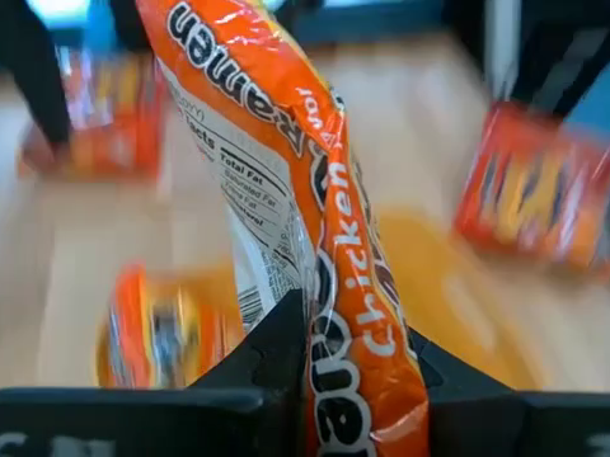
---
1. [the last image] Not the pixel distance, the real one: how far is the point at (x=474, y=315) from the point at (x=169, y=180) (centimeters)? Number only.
27.1
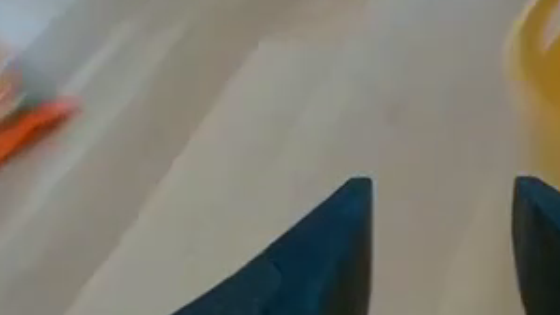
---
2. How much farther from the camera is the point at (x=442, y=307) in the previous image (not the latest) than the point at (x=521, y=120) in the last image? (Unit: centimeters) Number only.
4.9
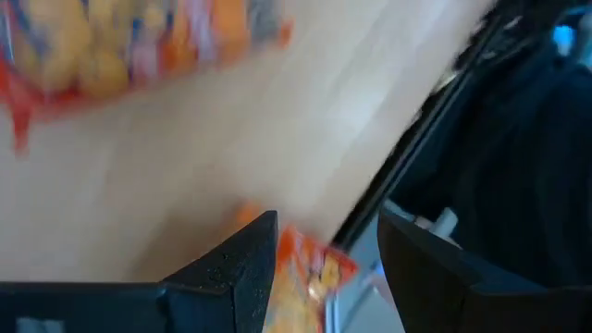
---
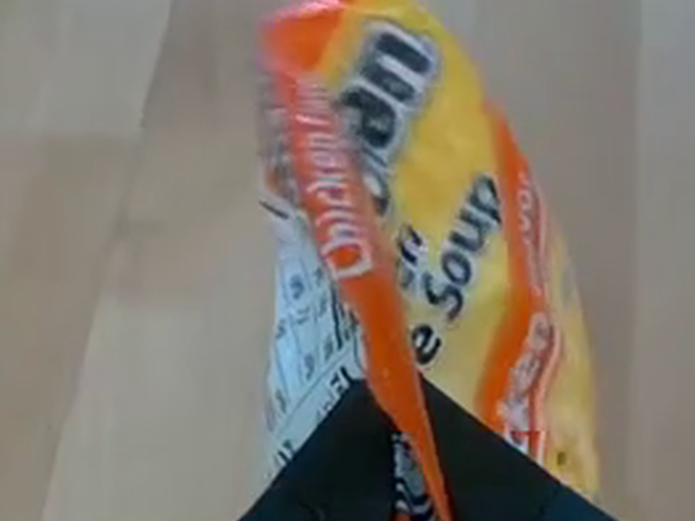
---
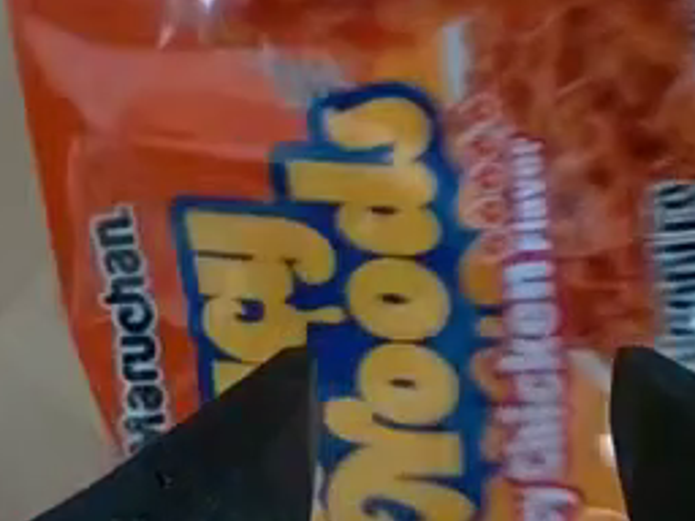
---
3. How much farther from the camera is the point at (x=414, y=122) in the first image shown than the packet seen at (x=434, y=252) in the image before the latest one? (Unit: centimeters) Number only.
28.2
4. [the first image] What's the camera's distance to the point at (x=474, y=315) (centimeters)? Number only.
30.8
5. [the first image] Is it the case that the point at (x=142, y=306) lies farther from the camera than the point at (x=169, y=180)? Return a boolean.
false
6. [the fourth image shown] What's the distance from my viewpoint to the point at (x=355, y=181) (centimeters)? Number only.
11.2
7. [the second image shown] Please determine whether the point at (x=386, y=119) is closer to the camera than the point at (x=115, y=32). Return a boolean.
true
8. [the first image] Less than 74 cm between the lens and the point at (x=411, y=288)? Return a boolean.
true
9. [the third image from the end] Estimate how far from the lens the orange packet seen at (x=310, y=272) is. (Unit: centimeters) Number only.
20.1
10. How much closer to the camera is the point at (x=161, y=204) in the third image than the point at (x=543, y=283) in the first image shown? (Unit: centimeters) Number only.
16.1
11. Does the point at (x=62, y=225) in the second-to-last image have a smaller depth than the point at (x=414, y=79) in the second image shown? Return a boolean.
true
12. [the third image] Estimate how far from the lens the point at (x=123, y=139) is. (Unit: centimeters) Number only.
14.2
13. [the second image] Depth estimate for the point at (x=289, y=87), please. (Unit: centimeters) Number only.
31.3
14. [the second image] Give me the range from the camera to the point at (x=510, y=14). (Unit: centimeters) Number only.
30.6
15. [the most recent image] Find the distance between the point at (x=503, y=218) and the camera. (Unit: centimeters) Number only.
12.7
